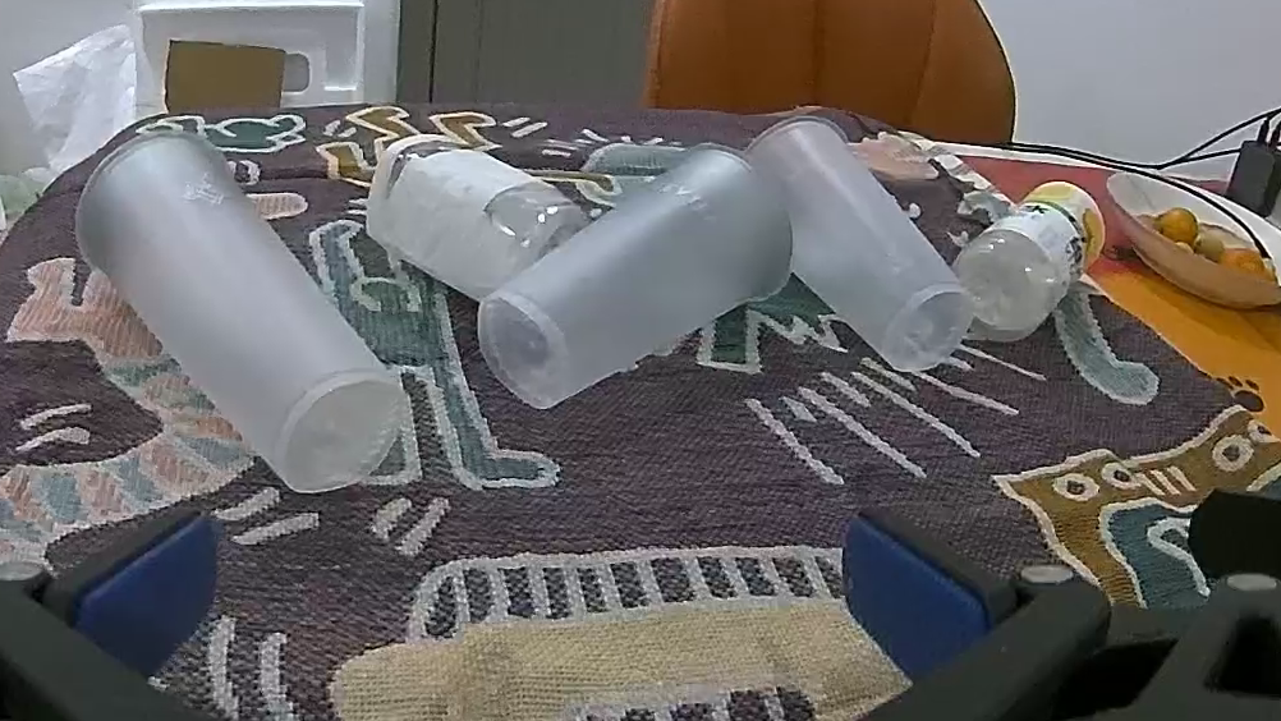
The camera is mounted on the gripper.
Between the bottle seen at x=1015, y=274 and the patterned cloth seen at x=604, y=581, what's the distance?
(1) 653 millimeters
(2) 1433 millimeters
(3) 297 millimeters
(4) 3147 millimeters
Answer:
3
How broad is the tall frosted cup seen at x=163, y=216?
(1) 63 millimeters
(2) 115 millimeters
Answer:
1
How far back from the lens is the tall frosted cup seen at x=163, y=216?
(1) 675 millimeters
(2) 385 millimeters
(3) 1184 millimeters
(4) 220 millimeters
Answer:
2
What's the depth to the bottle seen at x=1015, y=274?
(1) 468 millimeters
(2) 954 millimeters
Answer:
1
